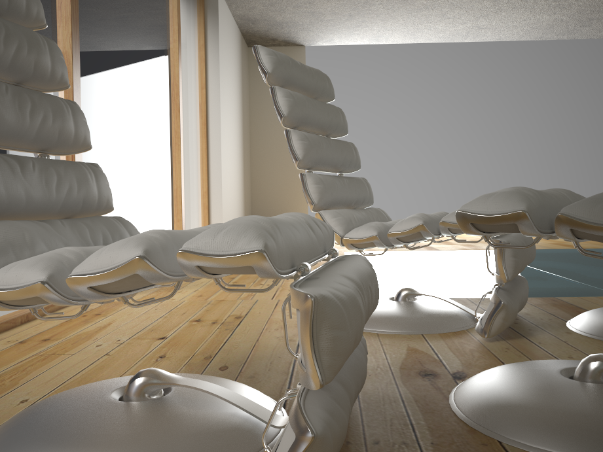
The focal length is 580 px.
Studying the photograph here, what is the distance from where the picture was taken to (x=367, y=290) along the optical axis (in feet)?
3.33

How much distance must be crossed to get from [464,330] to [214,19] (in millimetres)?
4394

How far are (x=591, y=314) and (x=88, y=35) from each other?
2455 millimetres

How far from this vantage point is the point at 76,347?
68.1 inches

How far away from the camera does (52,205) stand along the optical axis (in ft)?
3.79

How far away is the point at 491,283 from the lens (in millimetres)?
2886

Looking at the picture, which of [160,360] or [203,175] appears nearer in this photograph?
[160,360]

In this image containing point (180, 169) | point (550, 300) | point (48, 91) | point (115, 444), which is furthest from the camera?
point (180, 169)

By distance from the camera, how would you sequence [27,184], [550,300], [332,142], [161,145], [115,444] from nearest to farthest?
[115,444]
[27,184]
[332,142]
[550,300]
[161,145]

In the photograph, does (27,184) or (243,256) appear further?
(27,184)

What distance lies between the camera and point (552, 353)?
156 cm

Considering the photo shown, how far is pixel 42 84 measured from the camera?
1335 millimetres

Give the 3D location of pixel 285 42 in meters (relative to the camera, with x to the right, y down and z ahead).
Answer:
(-0.21, -2.31, 7.28)

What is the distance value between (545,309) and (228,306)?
4.05 feet

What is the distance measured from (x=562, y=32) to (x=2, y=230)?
7447mm

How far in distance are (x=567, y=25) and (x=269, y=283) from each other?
219 inches

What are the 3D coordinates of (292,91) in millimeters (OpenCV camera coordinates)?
(-30, -471, 2028)

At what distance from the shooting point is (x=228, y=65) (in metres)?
5.92

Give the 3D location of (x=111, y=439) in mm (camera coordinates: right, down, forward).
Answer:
(-298, 335, 921)

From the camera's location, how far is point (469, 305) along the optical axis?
7.55 ft

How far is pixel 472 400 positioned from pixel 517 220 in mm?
396

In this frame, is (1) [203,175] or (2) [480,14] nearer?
(1) [203,175]

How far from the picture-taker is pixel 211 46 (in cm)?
539
